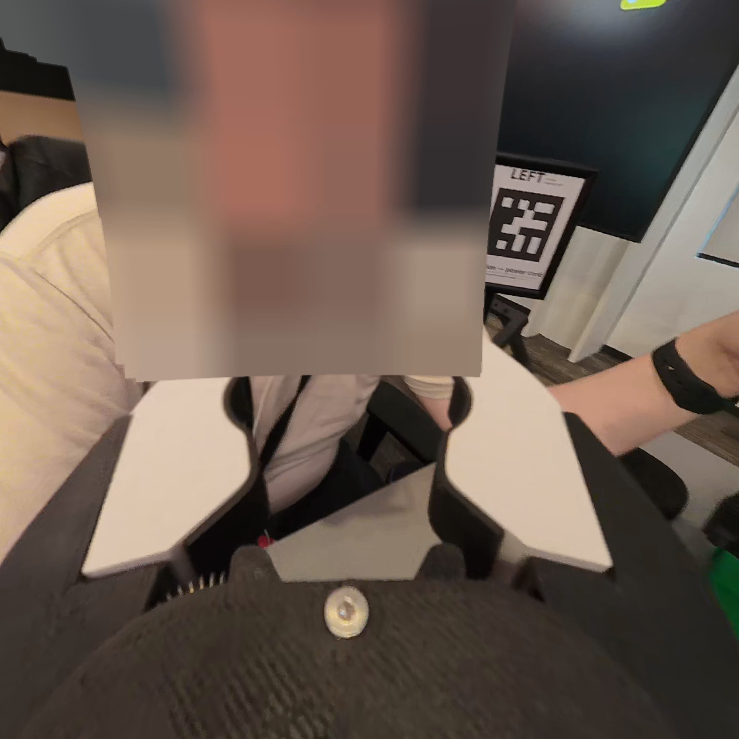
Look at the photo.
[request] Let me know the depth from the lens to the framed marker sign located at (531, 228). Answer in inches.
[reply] 34.5 inches.
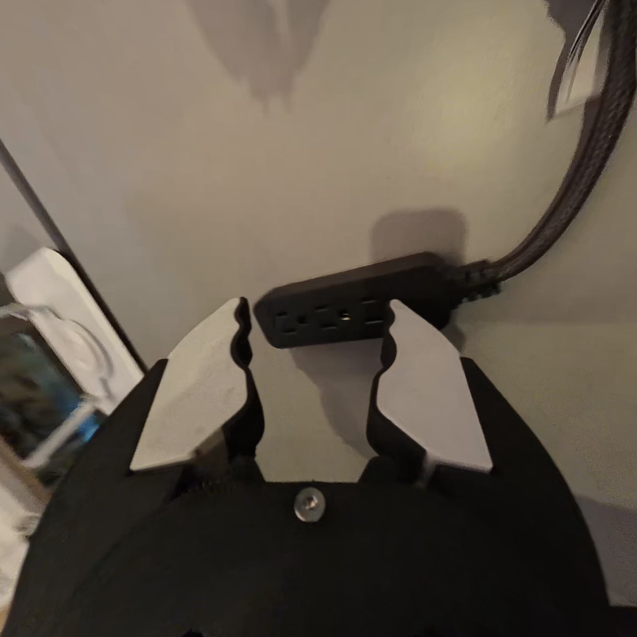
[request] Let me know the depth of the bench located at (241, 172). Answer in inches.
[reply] 6.7 inches.
